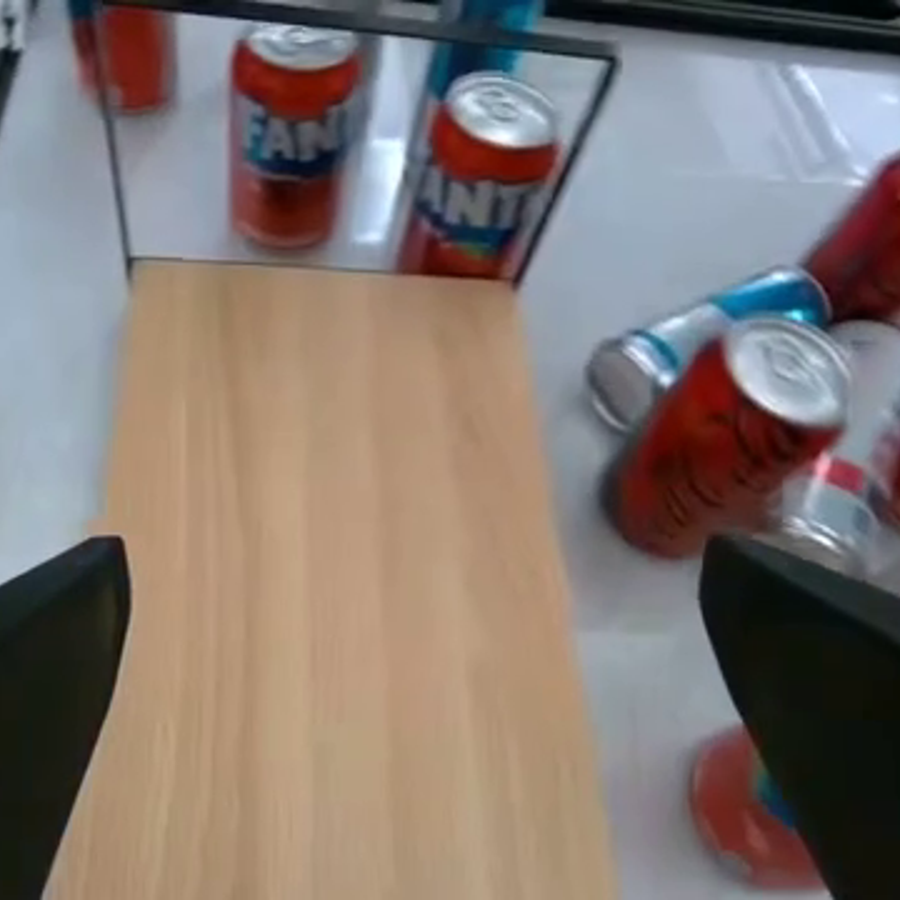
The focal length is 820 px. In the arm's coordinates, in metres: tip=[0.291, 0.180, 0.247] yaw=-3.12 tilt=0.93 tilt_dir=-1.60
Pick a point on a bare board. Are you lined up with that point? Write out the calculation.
Bare board: at (331, 551)
Going straight down, the gripper lands at: (333, 816)
Offset right in the picture ≈ -0.001 m
Offset up in the picture ≈ 0.100 m
Picture right, in the arm's axes = (cos(yaw), sin(yaw)) = (cos(-3.12), sin(-3.12)) = (-1.000, -0.022)
Picture up, in the arm's axes = (-sin(yaw), cos(yaw)) = (0.022, -1.000)
Move = offset right * picture right + offset up * picture up = -0.001 * (-1.000, -0.022) + 0.100 * (0.022, -1.000) = (0.003, -0.100) m
Goal = tip + move = (0.291, 0.180) + (0.003, -0.100) = (0.294, 0.080) m
Length of the move = sqrt(0.003^2 + (-0.100)^2) = 0.100 m
Lined up (within 0.02 m)? 0.100 >= 0.02, so no
